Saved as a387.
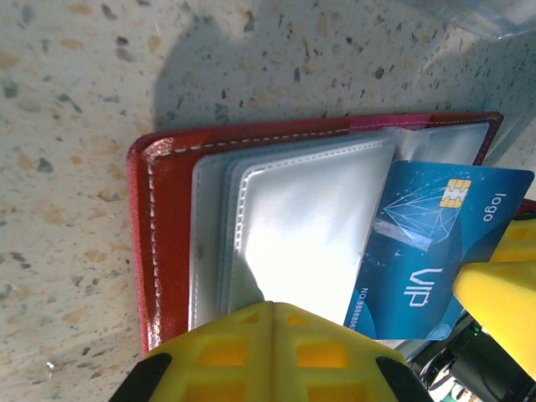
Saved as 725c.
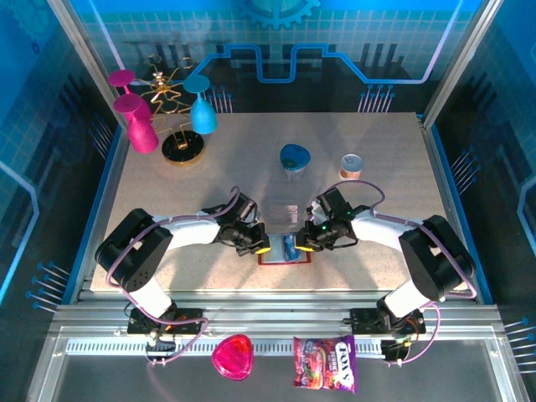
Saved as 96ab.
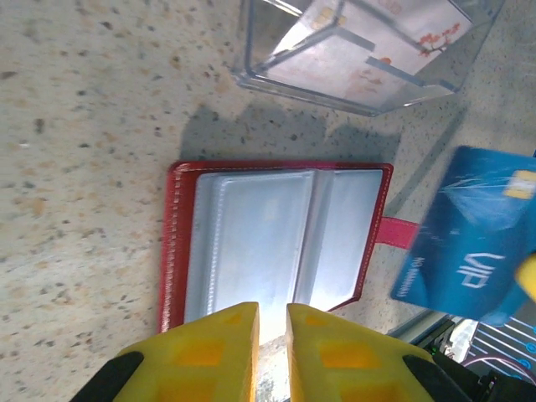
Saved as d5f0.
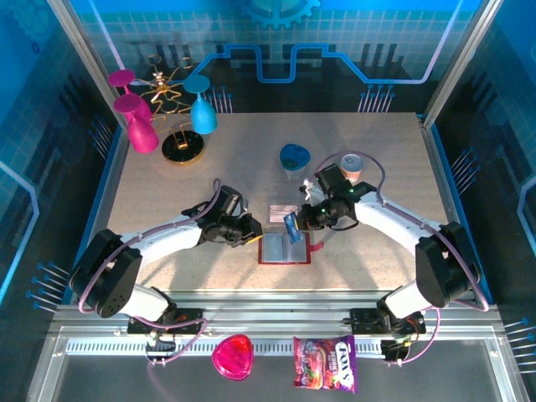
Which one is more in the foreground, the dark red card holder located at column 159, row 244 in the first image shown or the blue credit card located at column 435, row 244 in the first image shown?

dark red card holder

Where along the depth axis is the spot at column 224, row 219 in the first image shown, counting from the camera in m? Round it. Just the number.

0.07

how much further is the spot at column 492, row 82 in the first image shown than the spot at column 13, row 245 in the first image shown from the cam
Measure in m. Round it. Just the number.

0.08

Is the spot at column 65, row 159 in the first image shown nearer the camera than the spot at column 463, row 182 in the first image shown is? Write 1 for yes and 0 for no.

1

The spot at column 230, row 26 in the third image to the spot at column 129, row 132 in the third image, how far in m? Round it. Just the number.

0.05

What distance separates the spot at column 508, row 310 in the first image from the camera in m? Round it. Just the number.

0.11

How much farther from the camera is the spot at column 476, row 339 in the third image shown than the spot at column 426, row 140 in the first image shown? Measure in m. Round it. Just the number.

0.54

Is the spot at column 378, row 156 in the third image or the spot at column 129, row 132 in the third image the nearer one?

spot at column 129, row 132 in the third image

